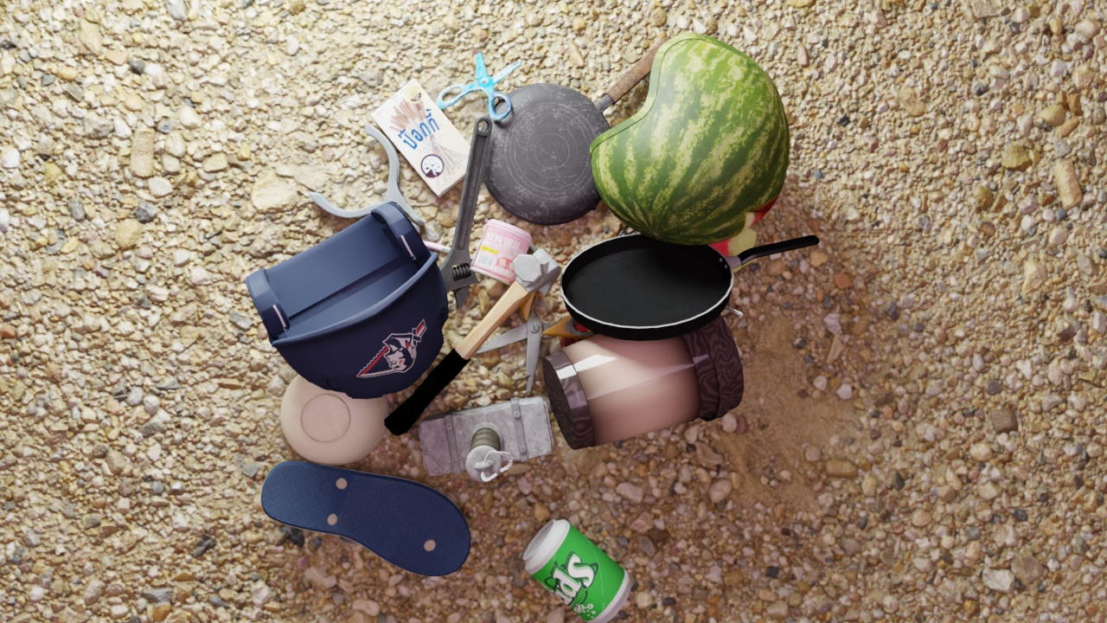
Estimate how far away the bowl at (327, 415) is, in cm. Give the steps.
Edge pixels: (280, 407), (386, 434)
Real size parallel to the image plane ≈ 15.1 cm
Size in the image = √((386 − 280)² + (434 − 407)²) = 109 px
Focal length ≈ 790 px
Depth = focal length × real size / size in the image = 790 × 15.1 / 109 = 109.4 cm
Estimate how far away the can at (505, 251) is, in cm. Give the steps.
Edge pixels: (510, 224), (490, 277)
Real size parallel to the image plane ≈ 7.9 cm
Size in the image = √((510 − 490)² + (277 − 224)²) = 57 px
Depth = focal length × real size / size in the image = 790 × 7.9 / 57 = 109.5 cm
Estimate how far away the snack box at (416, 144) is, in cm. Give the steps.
Edge pixels: (391, 97), (461, 179)
Real size parallel to the image plane ≈ 15.4 cm
Size in the image = √((461 − 391)² + (179 − 97)²) = 108 px
Depth = focal length × real size / size in the image = 790 × 15.4 / 108 = 112.6 cm
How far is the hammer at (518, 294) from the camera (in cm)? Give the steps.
Edge pixels: (548, 254), (400, 434)
Real size parallel to the image plane ≈ 31.7 cm
Size in the image = √((548 − 400)² + (434 − 254)²) = 233 px
Depth = focal length × real size / size in the image = 790 × 31.7 / 233 = 107.5 cm
